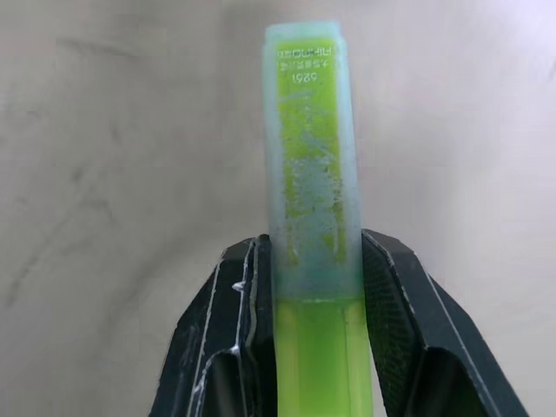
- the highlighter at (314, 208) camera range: 8.6 cm
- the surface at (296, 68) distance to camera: 9.2 cm
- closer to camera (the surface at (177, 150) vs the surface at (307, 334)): the surface at (307, 334)
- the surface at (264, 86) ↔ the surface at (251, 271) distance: 5.3 cm
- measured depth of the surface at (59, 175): 11.1 cm
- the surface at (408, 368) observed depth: 6.1 cm
